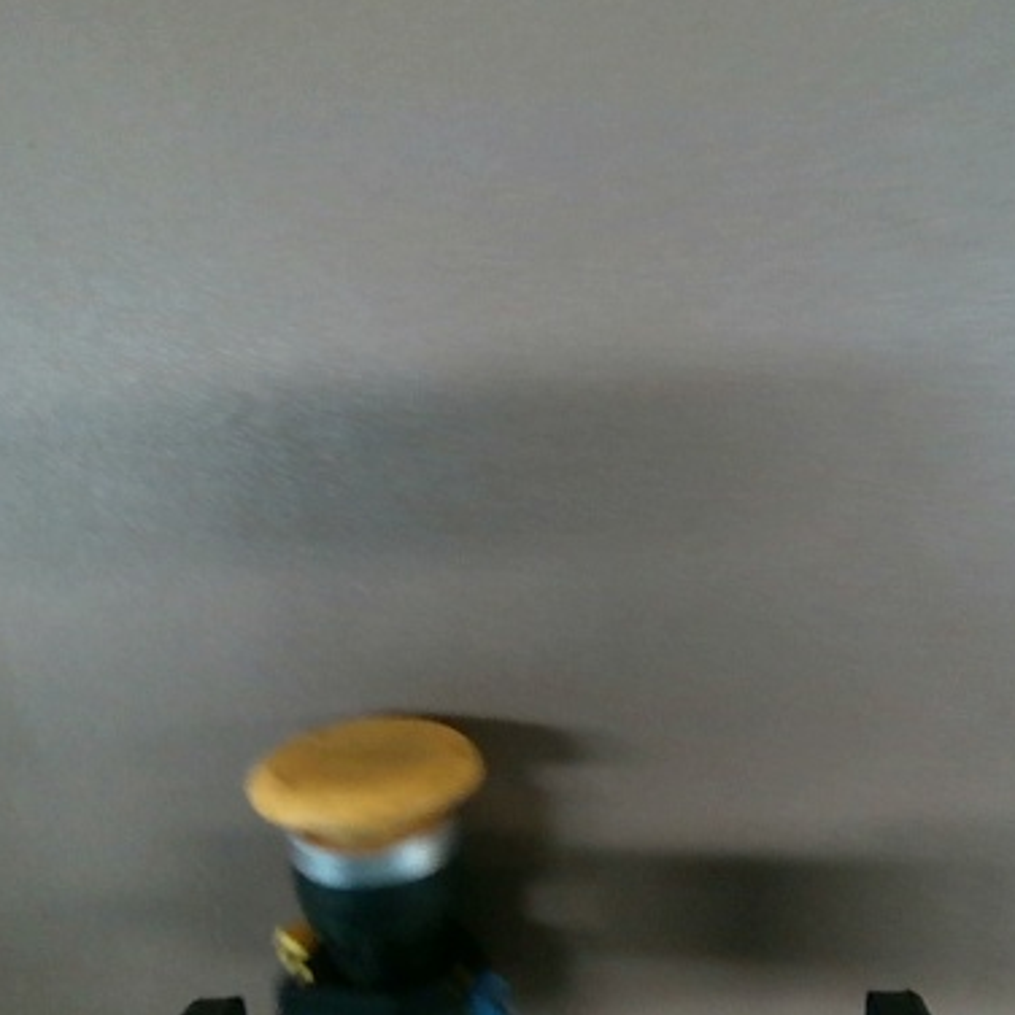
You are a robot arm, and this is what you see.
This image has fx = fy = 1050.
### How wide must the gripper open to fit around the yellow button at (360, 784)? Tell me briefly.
About 38 mm, judging by the image.

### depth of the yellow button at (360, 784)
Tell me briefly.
It's 169 mm away.

